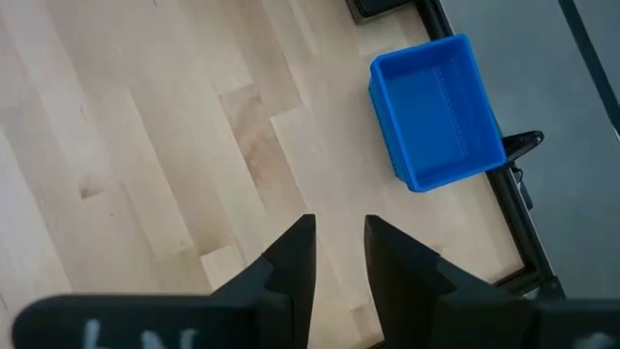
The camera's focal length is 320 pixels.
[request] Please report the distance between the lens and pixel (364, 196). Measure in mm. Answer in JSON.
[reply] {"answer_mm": 397}
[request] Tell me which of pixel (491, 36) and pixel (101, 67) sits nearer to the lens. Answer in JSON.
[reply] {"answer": "pixel (101, 67)"}
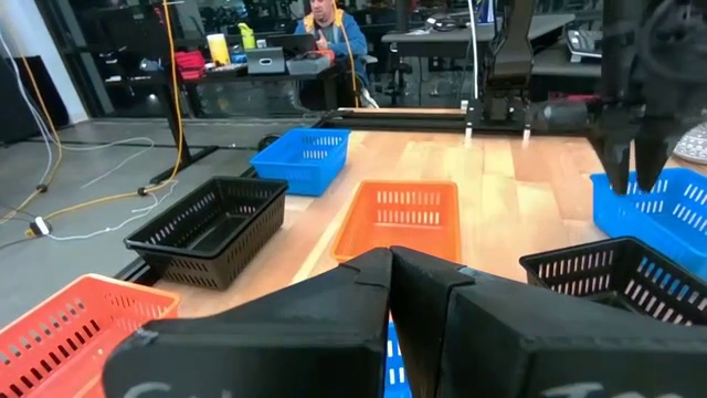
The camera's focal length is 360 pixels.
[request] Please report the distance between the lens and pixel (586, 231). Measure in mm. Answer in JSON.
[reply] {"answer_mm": 424}
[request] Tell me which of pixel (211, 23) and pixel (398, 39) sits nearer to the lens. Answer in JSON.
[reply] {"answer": "pixel (398, 39)"}
